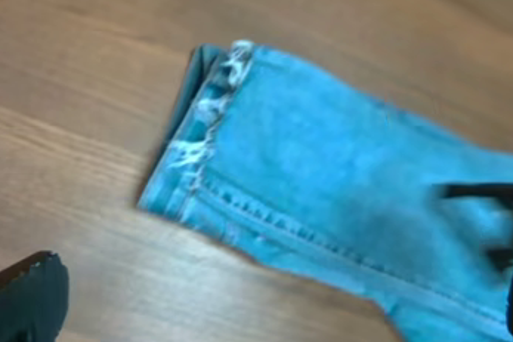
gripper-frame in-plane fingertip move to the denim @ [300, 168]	Right: 0.9 cm / down: 19.1 cm.
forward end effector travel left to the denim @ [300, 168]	33.3 cm.
